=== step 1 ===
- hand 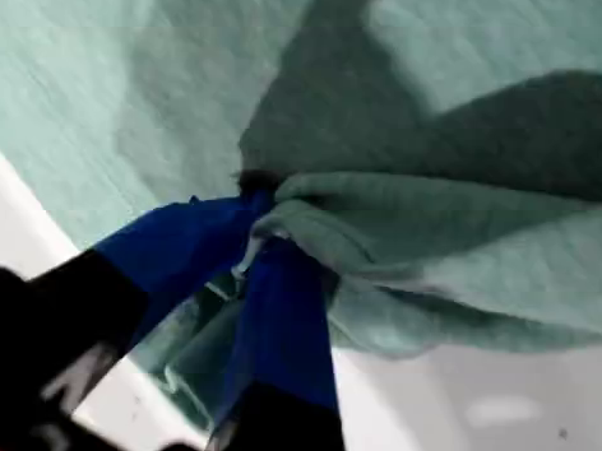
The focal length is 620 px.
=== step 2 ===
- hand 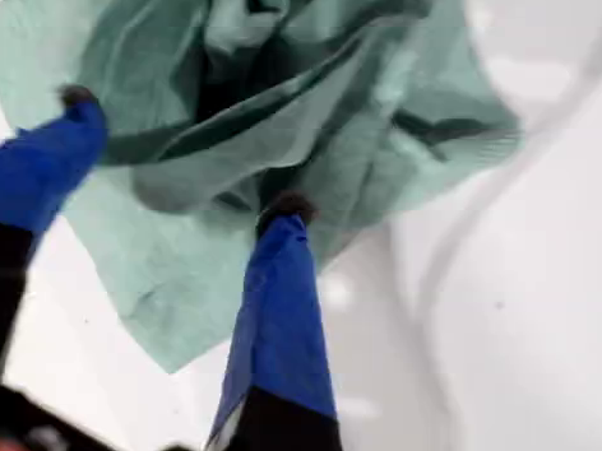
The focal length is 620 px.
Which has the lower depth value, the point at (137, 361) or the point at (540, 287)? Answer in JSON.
{"value": "point at (540, 287)"}
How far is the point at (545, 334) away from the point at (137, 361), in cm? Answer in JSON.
{"value_cm": 19.3}
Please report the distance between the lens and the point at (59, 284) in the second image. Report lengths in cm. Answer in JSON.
{"value_cm": 31.8}
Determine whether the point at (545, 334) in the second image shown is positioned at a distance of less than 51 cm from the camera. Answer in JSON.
{"value": true}
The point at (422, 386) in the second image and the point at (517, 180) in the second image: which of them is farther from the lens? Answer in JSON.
{"value": "point at (422, 386) in the second image"}
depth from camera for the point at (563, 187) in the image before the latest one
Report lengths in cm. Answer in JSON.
{"value_cm": 11.4}
